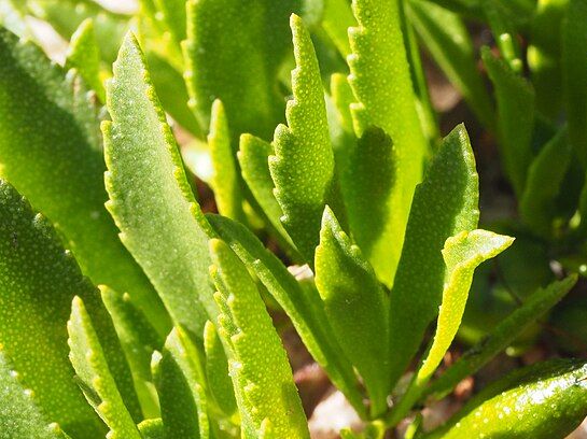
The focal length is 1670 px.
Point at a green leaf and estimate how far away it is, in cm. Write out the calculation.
Location: (154, 194)
Opposite edges: (120, 50), (195, 336)
Size in pixels = √((195 - 120)² + (336 - 50)²) = 296 px
True size ≈ 2.6 cm
Depth = focal length · true size / size in pixels = 1670 · 2.6 / 296 = 14.7 cm
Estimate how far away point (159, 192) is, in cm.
14.4
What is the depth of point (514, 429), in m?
0.14
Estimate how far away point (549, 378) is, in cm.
14.0
